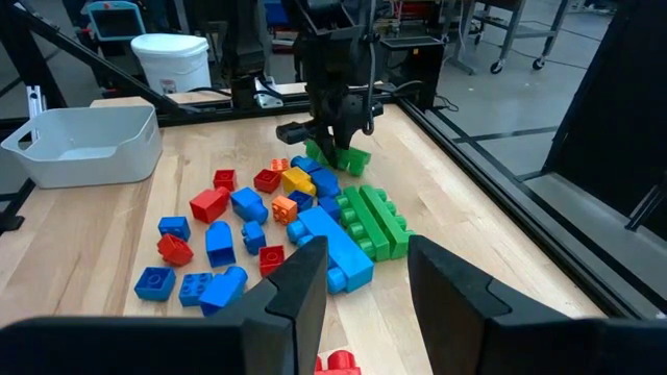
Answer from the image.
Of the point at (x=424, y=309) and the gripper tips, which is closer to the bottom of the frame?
the point at (x=424, y=309)
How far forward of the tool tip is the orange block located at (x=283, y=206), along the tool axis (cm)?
34.5
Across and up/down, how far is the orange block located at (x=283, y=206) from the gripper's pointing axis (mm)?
84 to the left, then 136 down
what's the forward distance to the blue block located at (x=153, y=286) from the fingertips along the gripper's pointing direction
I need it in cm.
22.3
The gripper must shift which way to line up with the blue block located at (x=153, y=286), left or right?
left
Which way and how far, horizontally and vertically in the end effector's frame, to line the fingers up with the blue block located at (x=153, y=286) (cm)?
21.8 to the left, then 18.4 down
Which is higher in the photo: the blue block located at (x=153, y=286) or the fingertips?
the fingertips
